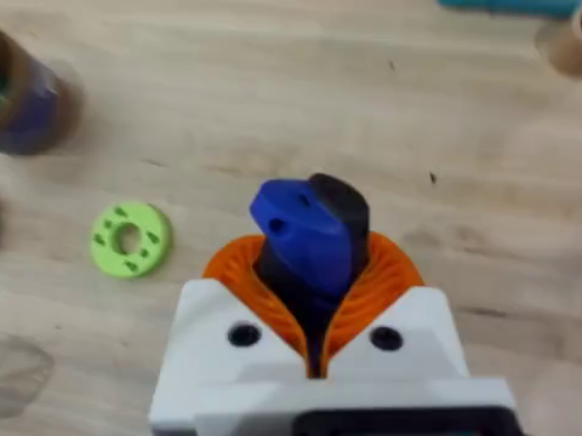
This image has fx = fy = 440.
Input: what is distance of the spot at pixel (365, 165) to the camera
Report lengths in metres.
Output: approximately 0.486 m
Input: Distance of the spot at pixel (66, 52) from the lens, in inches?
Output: approximately 22.9 in
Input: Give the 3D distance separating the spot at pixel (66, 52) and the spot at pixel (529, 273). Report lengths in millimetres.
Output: approximately 613 mm
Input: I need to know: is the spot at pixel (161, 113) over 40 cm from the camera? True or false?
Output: true
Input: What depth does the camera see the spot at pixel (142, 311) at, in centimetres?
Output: approximately 50.4 cm
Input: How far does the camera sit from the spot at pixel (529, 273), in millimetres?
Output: approximately 439 mm
